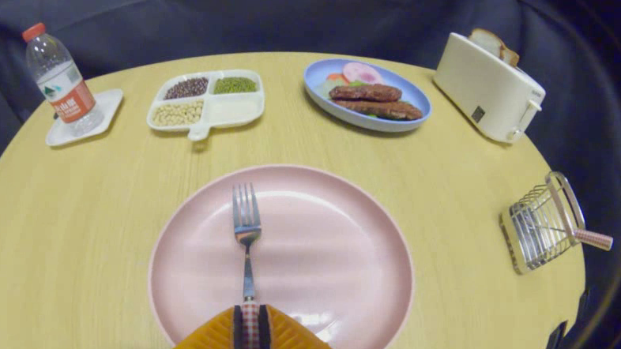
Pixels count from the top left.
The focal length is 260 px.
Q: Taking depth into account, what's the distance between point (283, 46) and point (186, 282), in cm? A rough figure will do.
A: Approximately 64 centimeters
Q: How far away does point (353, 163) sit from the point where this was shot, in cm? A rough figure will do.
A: Approximately 29 centimeters
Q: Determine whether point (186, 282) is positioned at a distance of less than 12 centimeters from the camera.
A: No
